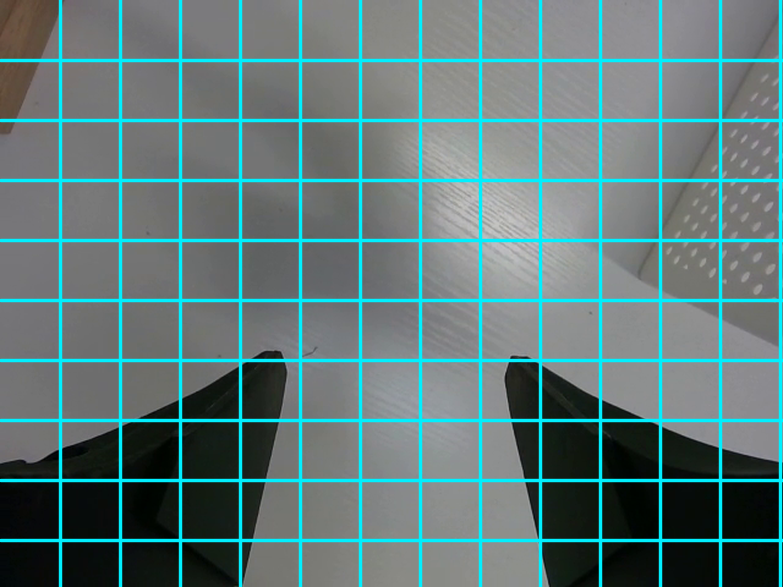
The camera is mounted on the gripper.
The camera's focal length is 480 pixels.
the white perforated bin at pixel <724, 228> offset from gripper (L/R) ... right by 15 centimetres
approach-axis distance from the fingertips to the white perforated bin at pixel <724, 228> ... 9 centimetres
